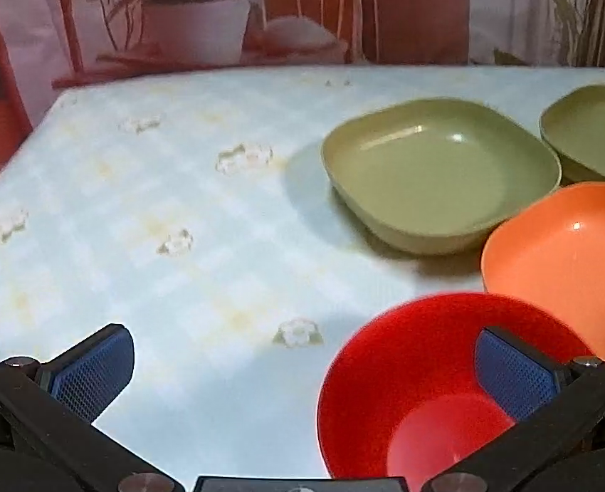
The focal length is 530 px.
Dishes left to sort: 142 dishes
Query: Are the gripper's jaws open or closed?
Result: The gripper's jaws are open.
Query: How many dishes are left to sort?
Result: There are 142 dishes left to sort.
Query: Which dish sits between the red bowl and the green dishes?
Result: The orange dish
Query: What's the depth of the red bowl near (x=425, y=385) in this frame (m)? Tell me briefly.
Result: In camera coordinates, the red bowl near (x=425, y=385) has a depth of 0.218m.
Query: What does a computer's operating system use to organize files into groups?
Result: Folders, or directories
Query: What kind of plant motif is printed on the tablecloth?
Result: Flowers
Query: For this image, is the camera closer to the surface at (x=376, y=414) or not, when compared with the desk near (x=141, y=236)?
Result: Yes
